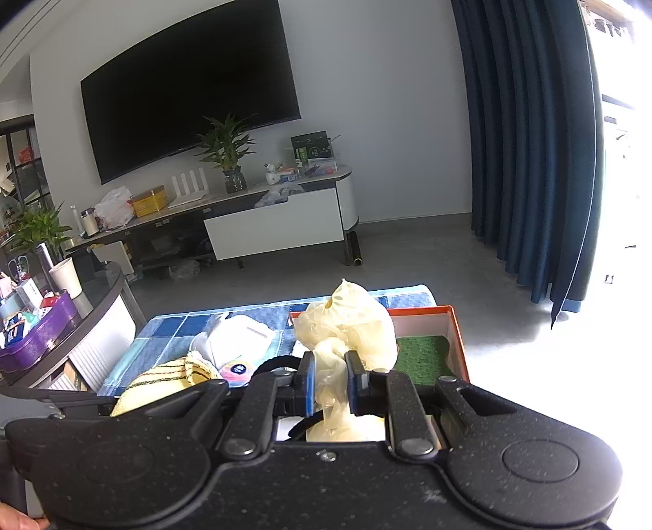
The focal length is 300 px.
Looking at this photo, what's the depth of the point at (76,377)? [feet] -> Around 1.8 ft
Is it the case that the point at (412,88) is closer to the camera than the point at (161,280)? Yes or no? -> Yes
From the camera's point of view, which is nearer: the point at (285,216) or the point at (561,290)? -> The point at (561,290)
What distance separates the point at (101,94) from the camera? [feet] -> Around 4.1 ft
Is the point at (216,274) more than 2 ft from where the picture was taken? Yes or no? -> Yes
Any idea how far the point at (76,377) is from the point at (285,216)? [feet] -> Around 3.2 ft
In three-dimensional space, how far apart are the point at (412,88) and the point at (216,274)? [feet] -> Around 4.9 ft
